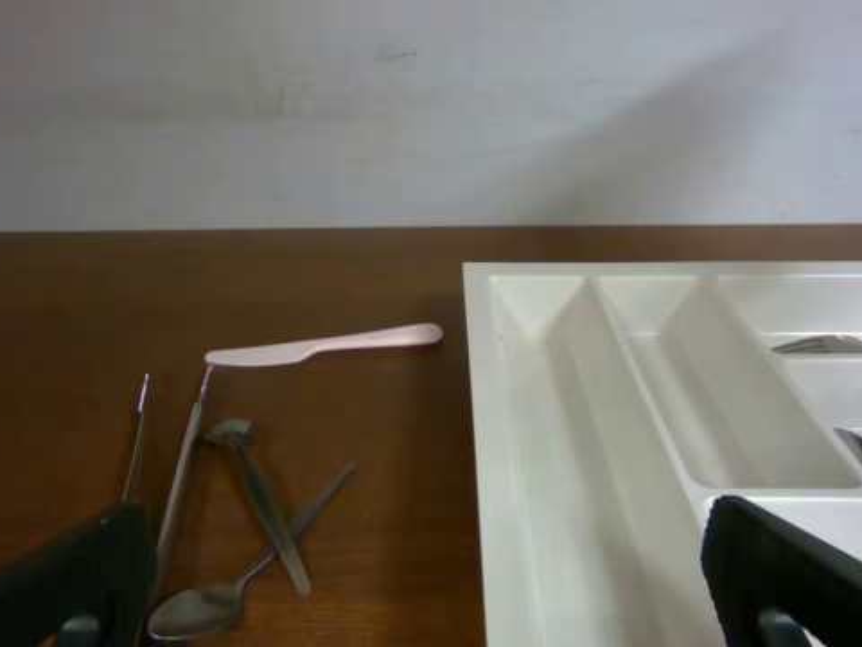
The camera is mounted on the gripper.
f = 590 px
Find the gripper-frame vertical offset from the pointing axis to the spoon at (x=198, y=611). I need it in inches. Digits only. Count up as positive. -6.2
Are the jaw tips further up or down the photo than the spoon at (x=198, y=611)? up
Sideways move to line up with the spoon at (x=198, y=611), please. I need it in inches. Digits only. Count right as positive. -4.1
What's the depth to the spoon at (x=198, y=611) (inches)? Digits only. 10.2
